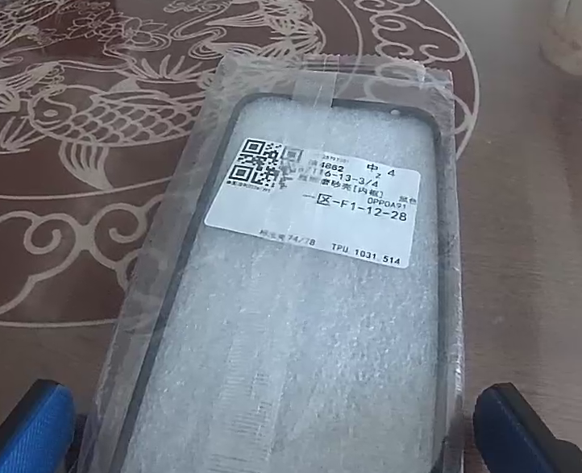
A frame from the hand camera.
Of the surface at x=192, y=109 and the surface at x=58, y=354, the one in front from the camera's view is the surface at x=58, y=354.
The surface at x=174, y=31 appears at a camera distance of 9in.
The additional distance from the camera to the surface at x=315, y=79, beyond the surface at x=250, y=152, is 1in.
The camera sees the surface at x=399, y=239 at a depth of 5in.
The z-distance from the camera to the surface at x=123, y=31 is 9in.
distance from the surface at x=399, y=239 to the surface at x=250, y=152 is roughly 2in
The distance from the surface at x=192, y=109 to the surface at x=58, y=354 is 4in.
